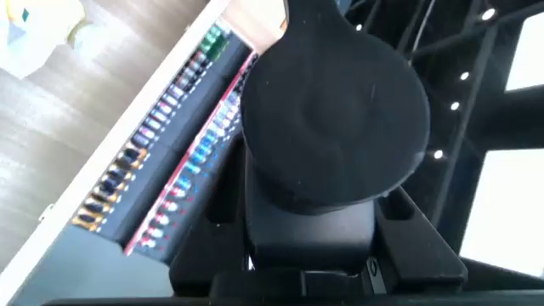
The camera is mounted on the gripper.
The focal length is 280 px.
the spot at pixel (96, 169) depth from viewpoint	35.2 cm.
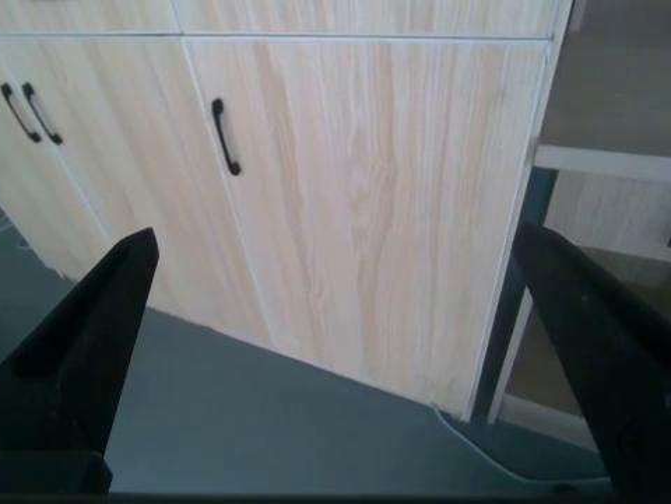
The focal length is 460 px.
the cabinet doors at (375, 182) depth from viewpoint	61.1 cm.
